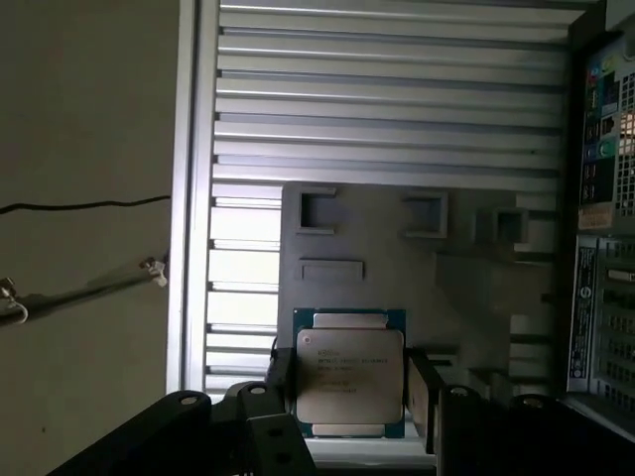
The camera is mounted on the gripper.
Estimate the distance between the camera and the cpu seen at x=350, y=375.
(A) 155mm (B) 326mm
(A) 155mm
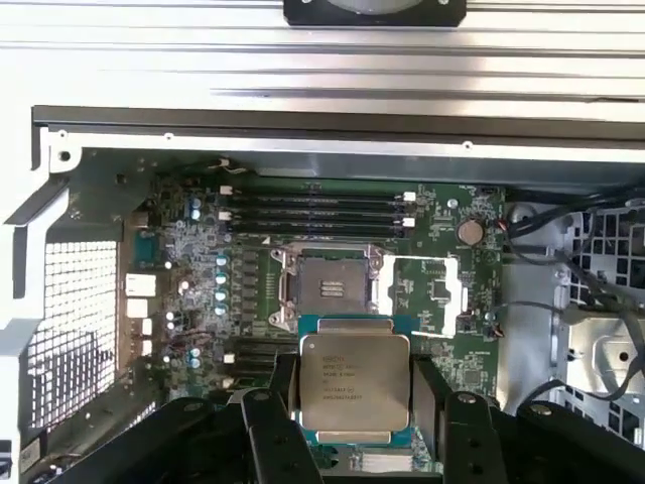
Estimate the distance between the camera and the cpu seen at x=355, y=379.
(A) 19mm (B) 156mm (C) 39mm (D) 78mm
(B) 156mm
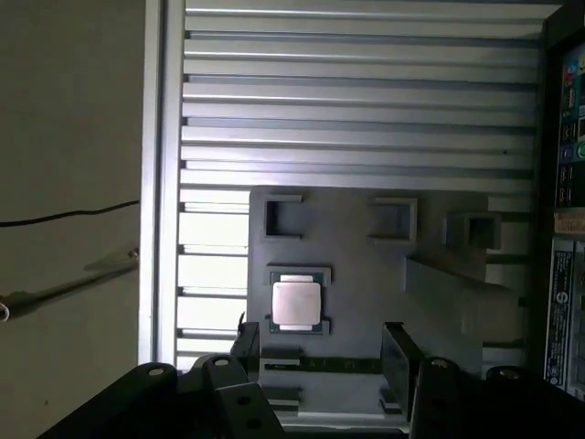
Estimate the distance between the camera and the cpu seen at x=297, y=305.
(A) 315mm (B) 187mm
(A) 315mm
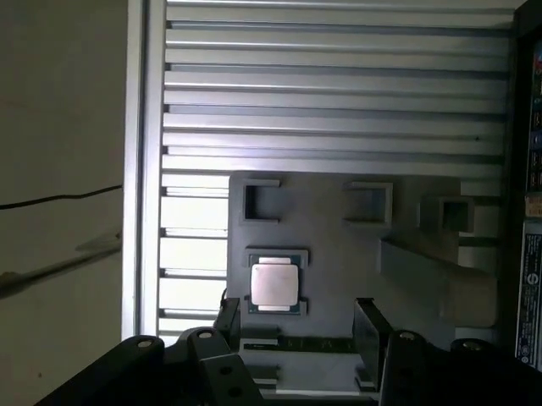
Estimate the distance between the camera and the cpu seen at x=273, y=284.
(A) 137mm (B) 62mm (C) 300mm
(C) 300mm
